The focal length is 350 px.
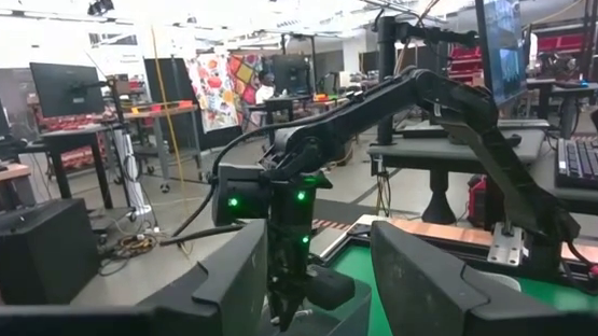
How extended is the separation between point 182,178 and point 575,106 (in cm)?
432.7

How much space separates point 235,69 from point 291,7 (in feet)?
4.736

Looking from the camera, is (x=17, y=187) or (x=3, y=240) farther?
(x=17, y=187)

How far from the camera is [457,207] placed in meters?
2.987

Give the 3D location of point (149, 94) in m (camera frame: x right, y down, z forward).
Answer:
(-2.141, -1.053, 4.920)

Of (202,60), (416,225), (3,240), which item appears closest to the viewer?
(416,225)

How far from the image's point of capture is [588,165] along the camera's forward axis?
91.7 centimetres

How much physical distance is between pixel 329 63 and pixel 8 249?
4.765m

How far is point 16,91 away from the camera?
4294mm

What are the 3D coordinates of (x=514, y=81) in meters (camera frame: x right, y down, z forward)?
(0.661, -0.266, 1.089)

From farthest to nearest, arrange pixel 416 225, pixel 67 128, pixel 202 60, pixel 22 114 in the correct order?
pixel 202 60, pixel 22 114, pixel 67 128, pixel 416 225

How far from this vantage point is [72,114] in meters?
2.887

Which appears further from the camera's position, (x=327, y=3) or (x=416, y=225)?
(x=327, y=3)

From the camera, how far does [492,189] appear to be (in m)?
0.958

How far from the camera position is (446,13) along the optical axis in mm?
4947

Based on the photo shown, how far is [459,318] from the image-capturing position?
61 millimetres

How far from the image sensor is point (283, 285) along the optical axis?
43.7 cm

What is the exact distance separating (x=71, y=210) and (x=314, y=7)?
450.9 cm

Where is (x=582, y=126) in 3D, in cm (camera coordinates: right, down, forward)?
(273.5, -40.0, 343.1)

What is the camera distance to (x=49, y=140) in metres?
2.806

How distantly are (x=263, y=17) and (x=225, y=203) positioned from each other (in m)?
5.750

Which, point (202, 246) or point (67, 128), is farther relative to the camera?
point (67, 128)

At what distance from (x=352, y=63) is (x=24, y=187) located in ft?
15.090
